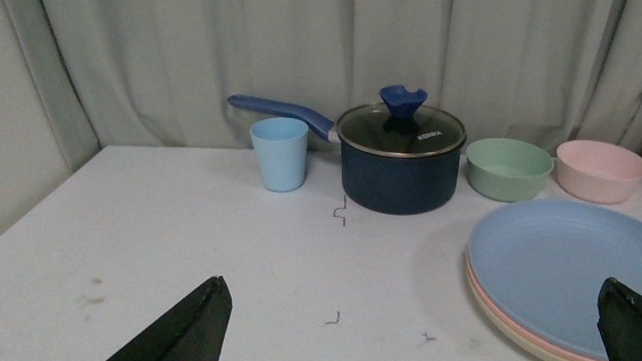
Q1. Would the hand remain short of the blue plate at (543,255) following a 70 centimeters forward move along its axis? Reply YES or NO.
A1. NO

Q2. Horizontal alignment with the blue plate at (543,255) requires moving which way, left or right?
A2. Right

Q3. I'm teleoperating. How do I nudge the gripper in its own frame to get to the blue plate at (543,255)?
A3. 19.1 centimeters to the right, 24.7 centimeters down, 31.6 centimeters forward

